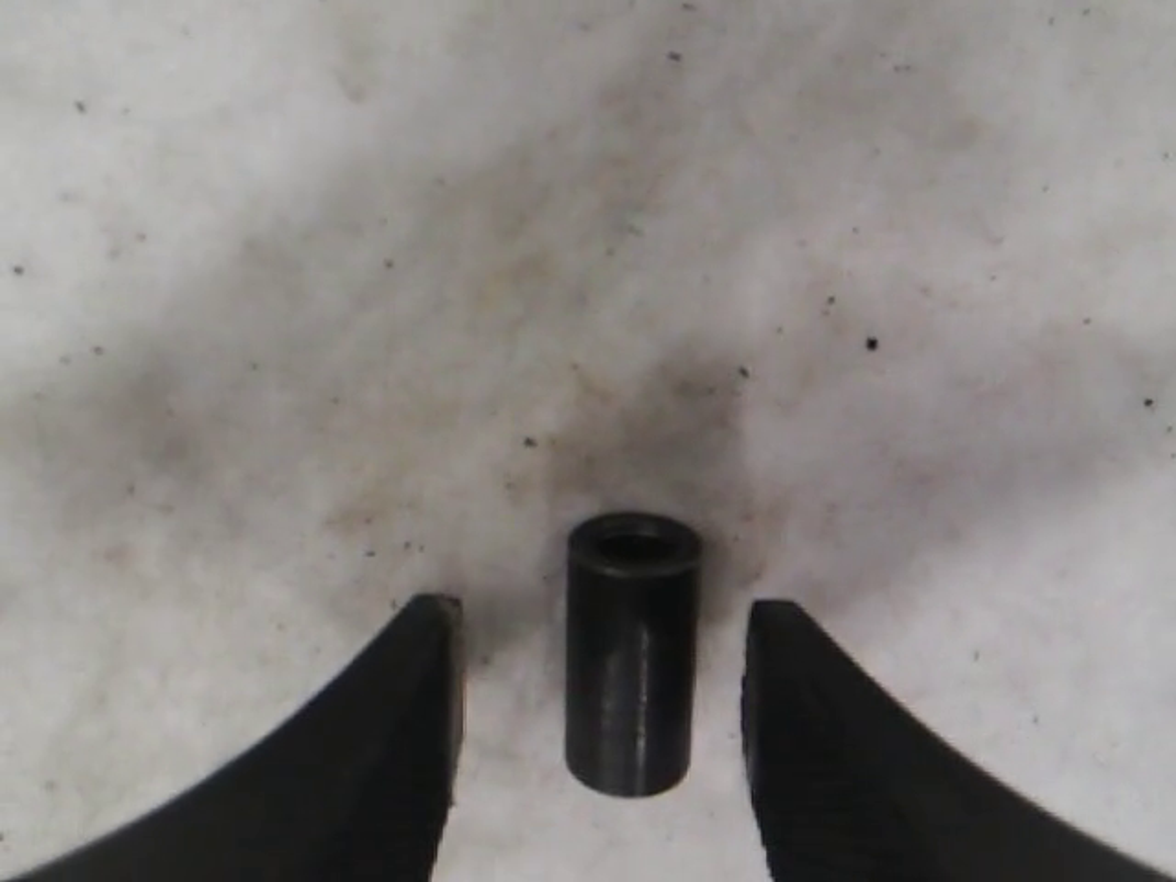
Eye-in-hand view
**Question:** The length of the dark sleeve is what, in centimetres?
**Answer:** Around 3.8 centimeters long.

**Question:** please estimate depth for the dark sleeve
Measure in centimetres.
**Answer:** Estimated at 11.5 centimeters.

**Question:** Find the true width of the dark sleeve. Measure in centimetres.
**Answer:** Just about 1.7 centimeters.

